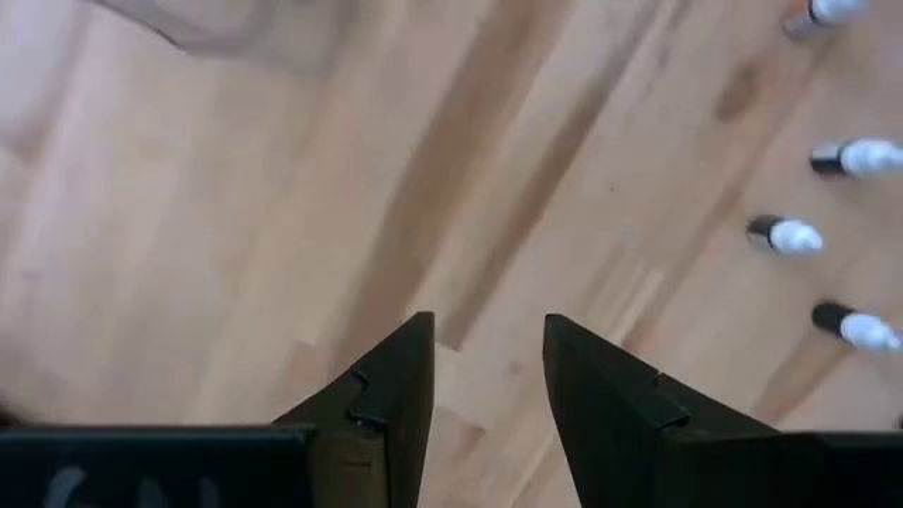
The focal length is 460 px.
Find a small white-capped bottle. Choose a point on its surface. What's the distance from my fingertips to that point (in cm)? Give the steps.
Where the fingertips would meet: at (497, 337), depth ≈ 11.0 cm
Small white-capped bottle: at (782, 233), depth ≈ 24.4 cm
Ahead = object depth − fingertip depth = 24.4 − 11.0 = 13.4 cm
Right of the fingertips ≈ 16.6 cm
Down from the fingertips ≈ -3.2 cm
Total distance = √(ahead² + right² + down²) = √(13.4² + 16.6² + (-3.2)²) = 21.6 cm
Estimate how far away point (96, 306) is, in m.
0.32
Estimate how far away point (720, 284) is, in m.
0.29
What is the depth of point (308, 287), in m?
0.31
